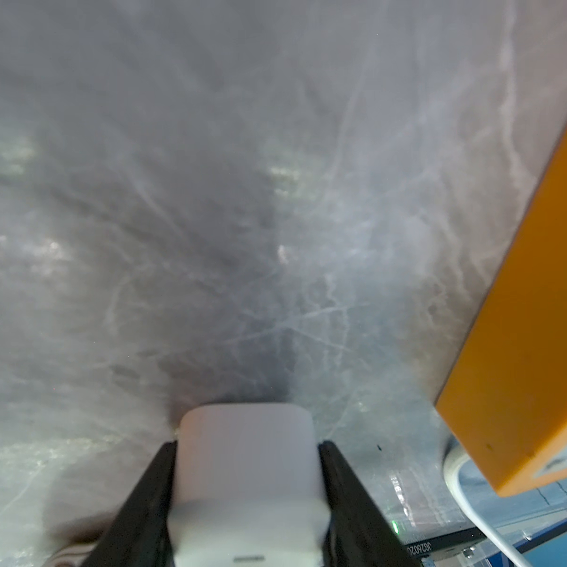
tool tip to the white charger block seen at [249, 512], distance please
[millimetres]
22 mm
